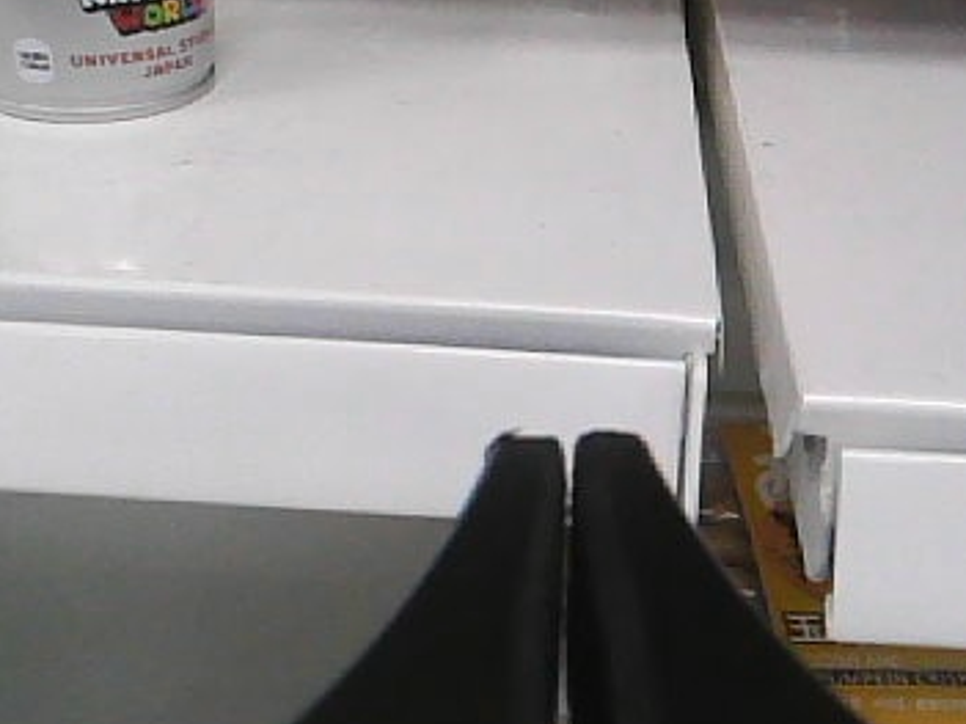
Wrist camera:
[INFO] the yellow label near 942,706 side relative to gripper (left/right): right
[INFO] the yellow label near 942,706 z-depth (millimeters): 417
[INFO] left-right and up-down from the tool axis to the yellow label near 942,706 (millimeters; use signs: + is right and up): 119, -226
